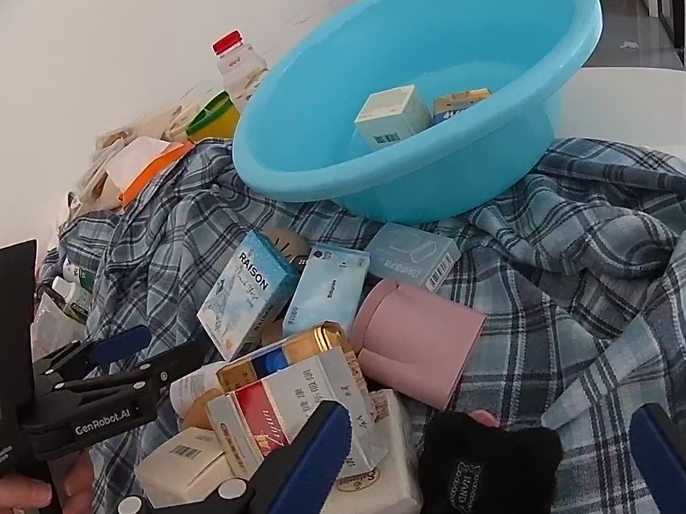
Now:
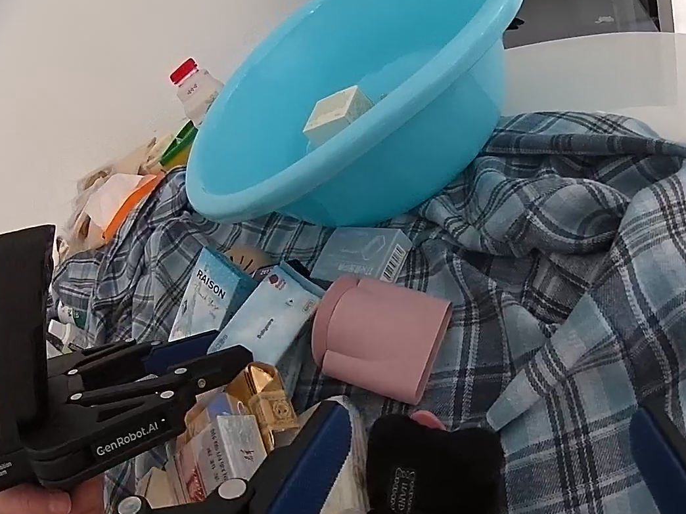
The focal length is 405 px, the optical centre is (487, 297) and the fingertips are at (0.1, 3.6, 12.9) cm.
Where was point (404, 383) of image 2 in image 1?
[434, 387]
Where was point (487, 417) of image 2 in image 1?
[542, 420]
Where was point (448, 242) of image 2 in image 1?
[499, 252]
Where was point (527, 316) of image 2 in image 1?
[581, 330]
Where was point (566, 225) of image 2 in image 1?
[617, 251]
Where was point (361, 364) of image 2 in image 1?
[395, 365]
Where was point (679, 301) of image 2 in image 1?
out of view
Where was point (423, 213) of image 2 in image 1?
[473, 220]
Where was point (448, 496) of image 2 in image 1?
[511, 490]
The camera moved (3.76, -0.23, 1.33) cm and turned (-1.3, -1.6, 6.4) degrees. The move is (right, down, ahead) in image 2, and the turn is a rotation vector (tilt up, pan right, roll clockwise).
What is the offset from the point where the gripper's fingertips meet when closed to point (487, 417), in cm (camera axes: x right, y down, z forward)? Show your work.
Match in image 1: (542, 420)
Lens distortion: small
With the camera's turn undone = (542, 420) rotated by (1.3, 1.6, -6.4) degrees = (566, 403)
Shift in x = 566 − 487 = 79 px
Pixels from centre = 566 − 487 = 79 px
Depth = (focal length × move right − pixels from centre × move ahead) / shift = (405 × 3.76 − 79 × 1.33) / 79 = (1522.8 − 105.07) / 79 = 1417.73 / 79 = 17.9 cm
Right of the camera ≈ 0.0 cm
Down from the camera ≈ 5.5 cm
From the fingertips = (right, down, depth) − fingertips = (0.0, 5.5, 17.9) − (0.1, 3.6, 12.9) = (-0.1, 1.9, 5.0) cm
Between the fingers? no
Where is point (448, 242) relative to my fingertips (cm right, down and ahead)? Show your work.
Match in image 1: (499, 252)
Lens distortion: small
With the camera's turn undone = (499, 252) rotated by (1.3, 1.6, -6.4) degrees = (505, 241)
Shift in x = 505 − 448 = 57 px
Pixels from centre = 505 − 487 = 18 px
Depth = (focal length × move right − pixels from centre × move ahead) / shift = (405 × 3.76 − 18 × 1.33) / 57 = (1522.8 − 23.94) / 57 = 1498.86 / 57 = 26.3 cm
Right of the camera = (x − centre x) × depth / focal length = (448 − 487) × 26.3 / 405 = -2.5 cm
Down from the camera = (y − centre y) × depth / focal length = (242 − 297) × 26.3 / 405 = -3.6 cm
From the fingertips = (right, down, depth) − fingertips = (-2.5, -3.6, 26.3) − (0.1, 3.6, 12.9) = (-2.6, -7.2, 13.4) cm
Between the fingers? no
